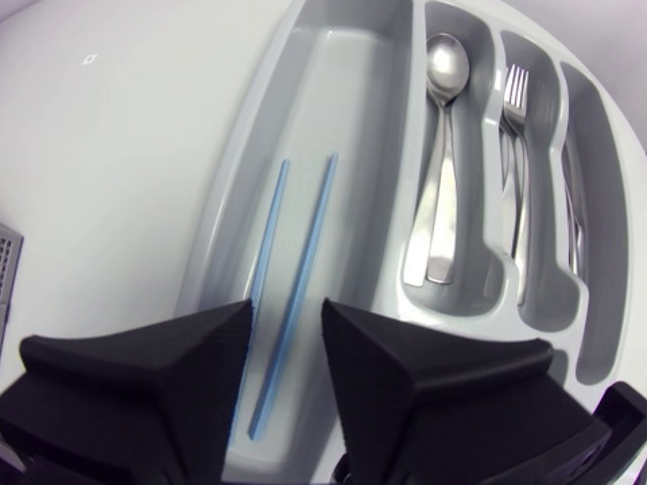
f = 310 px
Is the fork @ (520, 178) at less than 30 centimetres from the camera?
yes
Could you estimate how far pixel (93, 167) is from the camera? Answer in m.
roughly 0.185 metres
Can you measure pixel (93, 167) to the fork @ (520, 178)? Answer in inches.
roughly 13.0 inches
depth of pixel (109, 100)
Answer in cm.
roughly 20.1 centimetres
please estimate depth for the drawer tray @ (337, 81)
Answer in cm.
roughly 21.0 centimetres
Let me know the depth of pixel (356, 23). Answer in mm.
roughly 215 millimetres
